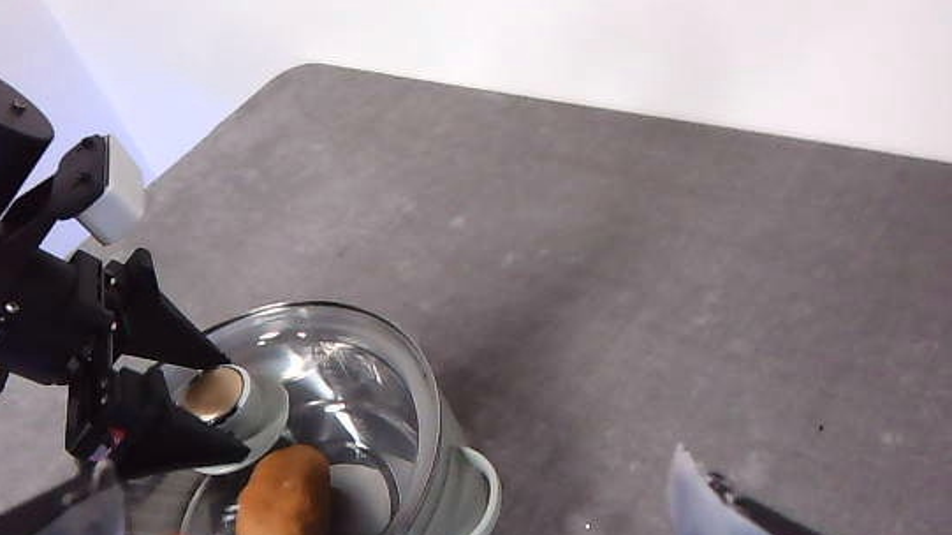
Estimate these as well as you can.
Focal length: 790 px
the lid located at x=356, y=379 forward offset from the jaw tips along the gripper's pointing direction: 382 mm.
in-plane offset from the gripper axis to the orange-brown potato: Left by 72 mm / down by 202 mm.
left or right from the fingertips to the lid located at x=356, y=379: Left.
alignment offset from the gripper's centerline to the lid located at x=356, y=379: Left by 31 mm / down by 156 mm.
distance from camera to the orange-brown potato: 492 mm.
